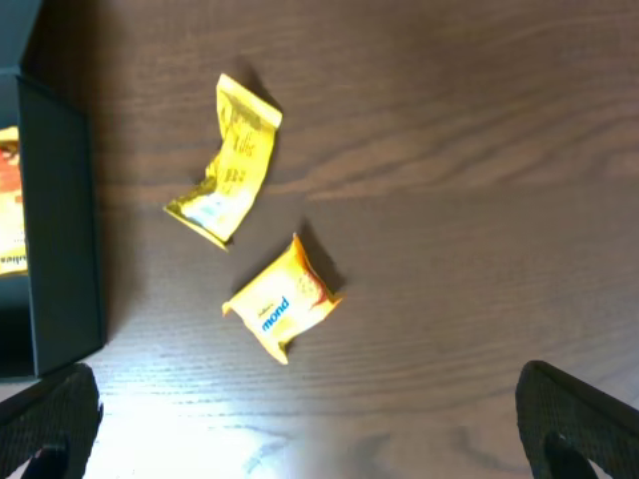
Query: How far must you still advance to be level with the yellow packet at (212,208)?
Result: Looks like 0.203 meters.
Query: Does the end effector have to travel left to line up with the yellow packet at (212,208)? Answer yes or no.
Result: yes
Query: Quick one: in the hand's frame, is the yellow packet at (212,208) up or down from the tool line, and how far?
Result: The gripper should go 0.033 meters down.
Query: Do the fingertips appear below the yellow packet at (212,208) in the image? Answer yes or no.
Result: Yes.
